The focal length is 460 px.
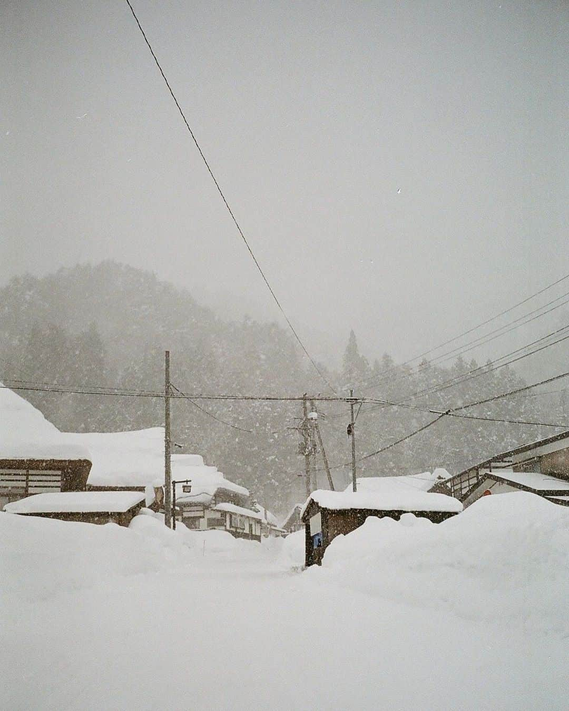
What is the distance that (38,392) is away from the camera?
5241 centimetres

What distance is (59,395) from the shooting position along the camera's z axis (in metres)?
53.4

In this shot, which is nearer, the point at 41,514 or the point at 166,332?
the point at 41,514

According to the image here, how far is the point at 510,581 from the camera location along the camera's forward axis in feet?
18.7

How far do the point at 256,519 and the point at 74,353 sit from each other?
26.4m

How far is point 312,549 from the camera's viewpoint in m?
19.2

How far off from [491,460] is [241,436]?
4189 centimetres

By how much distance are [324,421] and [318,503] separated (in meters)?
53.8

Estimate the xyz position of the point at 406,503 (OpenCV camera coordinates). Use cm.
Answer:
(436, 530, 1648)

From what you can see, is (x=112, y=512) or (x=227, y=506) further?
(x=227, y=506)

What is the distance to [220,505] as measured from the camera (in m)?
40.7

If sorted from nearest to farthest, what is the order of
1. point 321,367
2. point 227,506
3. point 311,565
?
point 311,565 → point 227,506 → point 321,367

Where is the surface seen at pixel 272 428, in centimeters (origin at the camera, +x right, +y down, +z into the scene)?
(-174, 1076, 6756)

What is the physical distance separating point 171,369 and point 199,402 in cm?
611

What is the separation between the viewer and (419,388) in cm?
7131

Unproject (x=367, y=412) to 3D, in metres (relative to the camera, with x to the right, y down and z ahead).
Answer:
(12.36, 8.51, 68.75)

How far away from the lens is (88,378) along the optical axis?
162ft

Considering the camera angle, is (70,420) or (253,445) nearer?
(70,420)

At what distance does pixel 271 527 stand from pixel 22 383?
3410 cm

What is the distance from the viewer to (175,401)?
62969 mm

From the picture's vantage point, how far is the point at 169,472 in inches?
882

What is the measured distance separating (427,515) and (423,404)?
174 feet

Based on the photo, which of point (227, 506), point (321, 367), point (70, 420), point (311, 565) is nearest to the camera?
point (311, 565)
